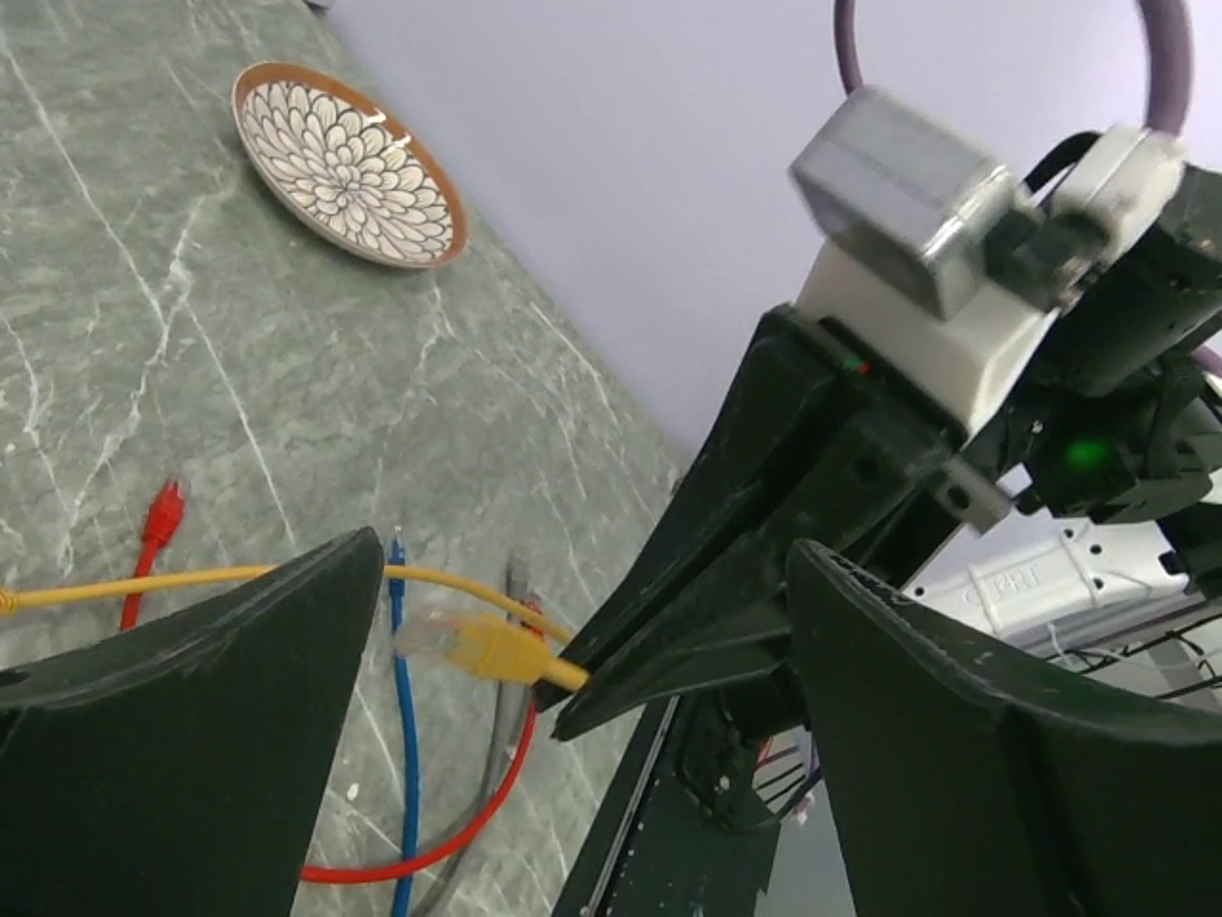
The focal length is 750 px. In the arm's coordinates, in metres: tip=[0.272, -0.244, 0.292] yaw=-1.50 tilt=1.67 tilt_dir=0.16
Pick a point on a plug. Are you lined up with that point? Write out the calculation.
Plug: pixel (487, 650)
Where the gripper would land if lowered straight down: (484, 622)
Gap right in the image ≈ 0.005 m
Gap up in the image ≈ -0.004 m
Image right, in the arm's axes = (cos(yaw), sin(yaw)) = (cos(-1.50), sin(-1.50)) = (0.071, -0.997)
Image up, in the arm's axes = (-sin(yaw), cos(yaw)) = (0.997, 0.071)
Move = gap right × image right + gap up × image up = 0.005 × (0.071, -0.997) + (-0.004) × (0.997, 0.071) = (-0.004, -0.005) m
Goal = tip + move = (0.272, -0.244) + (-0.004, -0.005) = (0.268, -0.249) m
Length of the move = √((-0.004)² + (-0.005)²) = 0.006 m
Lined up (within 0.02 m)? 0.006 < 0.02, so yes
